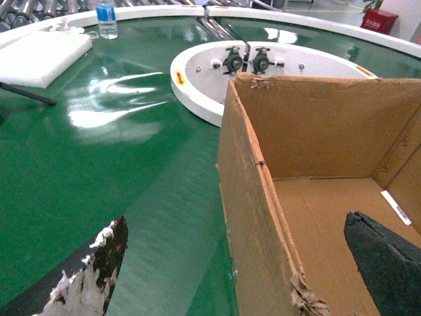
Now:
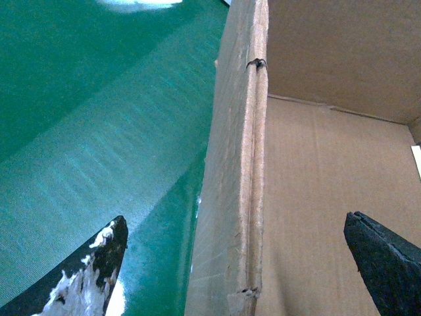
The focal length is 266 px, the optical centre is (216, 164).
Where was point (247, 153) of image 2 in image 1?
[273, 210]
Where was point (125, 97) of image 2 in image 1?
[152, 206]
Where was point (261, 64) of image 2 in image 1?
[262, 163]
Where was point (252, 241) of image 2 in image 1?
[292, 252]
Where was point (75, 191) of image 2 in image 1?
[130, 290]
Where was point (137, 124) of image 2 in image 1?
[166, 224]
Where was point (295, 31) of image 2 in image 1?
[267, 134]
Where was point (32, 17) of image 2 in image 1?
[70, 164]
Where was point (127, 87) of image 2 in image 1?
[151, 198]
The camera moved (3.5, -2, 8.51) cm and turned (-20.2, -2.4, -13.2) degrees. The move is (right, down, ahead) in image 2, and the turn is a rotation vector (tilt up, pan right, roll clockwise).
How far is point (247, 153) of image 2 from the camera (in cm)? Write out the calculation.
In image 1: (273, 210)
Lens distortion: small
Without the rotation = (273, 210) rotated by (20.2, 2.4, 13.2) degrees = (283, 129)
Shift in x = 283 - 247 = 36 px
Pixels from centre = 283 - 216 = 67 px
Depth = (focal length * move right - pixels from centre * move ahead) / shift = (266 * 3.5 - 67 * 8.51) / 36 = (931 - 570.17) / 36 = 360.83 / 36 = 10.0 cm
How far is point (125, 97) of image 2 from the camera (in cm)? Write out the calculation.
In image 1: (152, 206)
Lens distortion: small
Without the rotation = (152, 206) rotated by (20.2, 2.4, 13.2) degrees = (166, 97)
Shift in x = 166 - 125 = 41 px
Pixels from centre = 166 - 216 = -50 px
Depth = (focal length * move right - pixels from centre * move ahead) / shift = (266 * 3.5 - (-50) * 8.51) / 41 = (931 - (-425.5)) / 41 = 1356.5 / 41 = 33.1 cm
